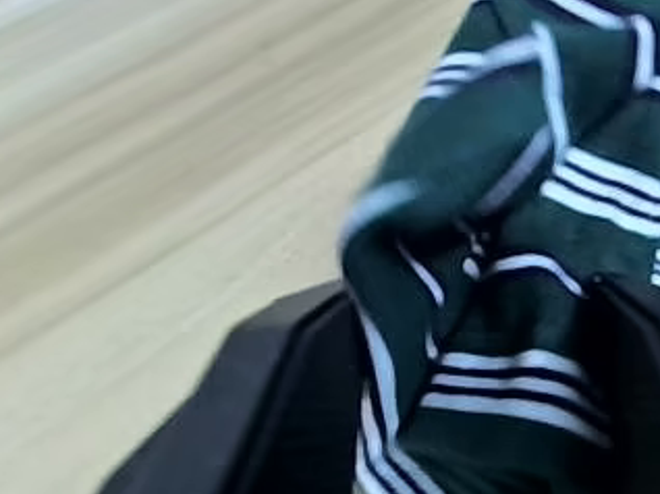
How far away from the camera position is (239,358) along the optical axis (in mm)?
73

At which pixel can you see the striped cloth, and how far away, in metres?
(499, 360), 0.093 metres

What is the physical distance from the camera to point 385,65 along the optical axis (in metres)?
0.177

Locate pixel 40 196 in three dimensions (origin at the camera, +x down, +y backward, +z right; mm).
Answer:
(-13, -174, -72)

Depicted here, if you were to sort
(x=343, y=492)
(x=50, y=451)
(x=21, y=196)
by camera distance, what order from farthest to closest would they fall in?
(x=21, y=196), (x=50, y=451), (x=343, y=492)

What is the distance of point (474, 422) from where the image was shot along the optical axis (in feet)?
0.301

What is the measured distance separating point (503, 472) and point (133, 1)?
192mm

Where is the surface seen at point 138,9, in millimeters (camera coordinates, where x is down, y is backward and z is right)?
(-75, -215, -60)

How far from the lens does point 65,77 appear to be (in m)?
0.202

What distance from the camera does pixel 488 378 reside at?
93 mm

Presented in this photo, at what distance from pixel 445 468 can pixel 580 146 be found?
0.195 ft

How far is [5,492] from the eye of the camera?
4.92 inches

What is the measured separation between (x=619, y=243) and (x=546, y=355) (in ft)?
0.081

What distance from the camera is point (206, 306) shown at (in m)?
0.140

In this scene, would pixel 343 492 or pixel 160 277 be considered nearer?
pixel 343 492

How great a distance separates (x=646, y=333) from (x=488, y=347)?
30 mm

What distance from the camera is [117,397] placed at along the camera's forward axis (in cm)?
13.2

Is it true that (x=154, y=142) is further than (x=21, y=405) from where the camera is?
Yes
